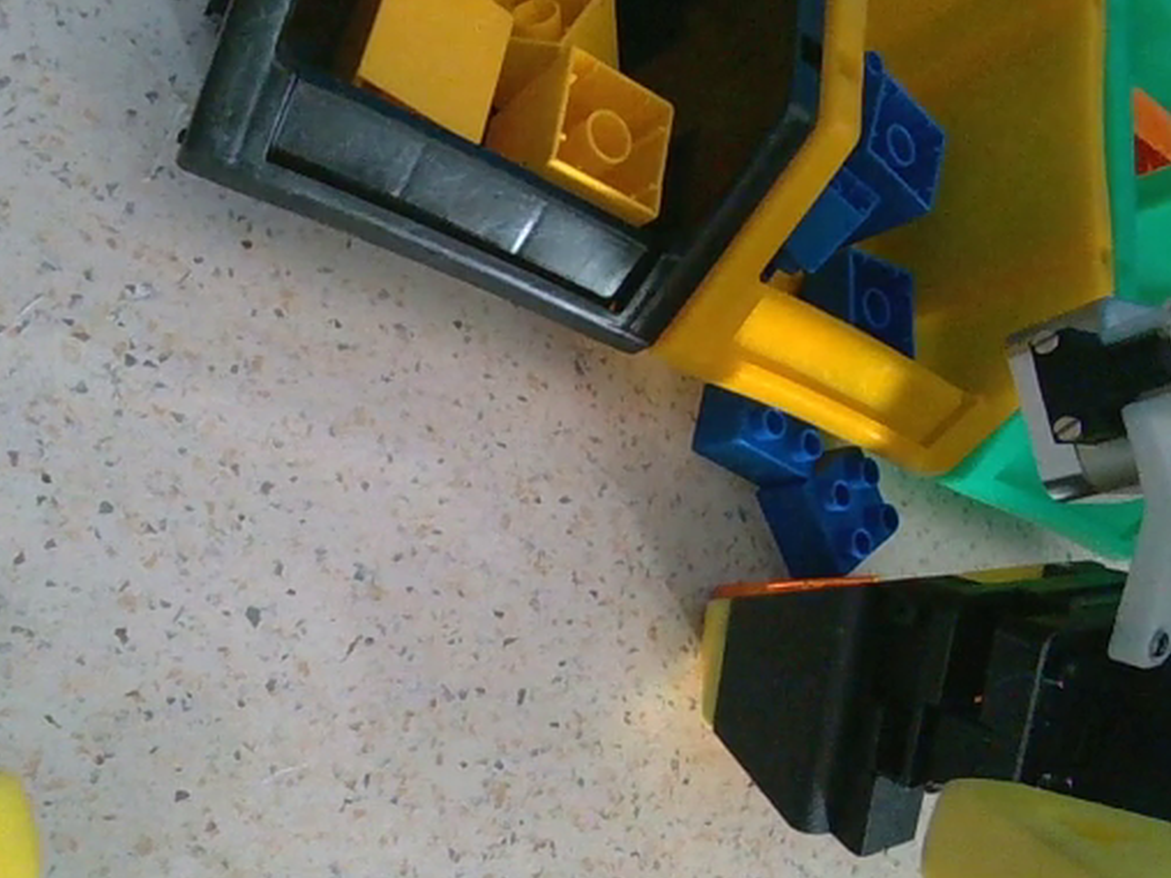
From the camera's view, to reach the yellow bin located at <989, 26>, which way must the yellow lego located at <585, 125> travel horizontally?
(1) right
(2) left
(1)
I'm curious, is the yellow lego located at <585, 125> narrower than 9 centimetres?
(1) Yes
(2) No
(1)
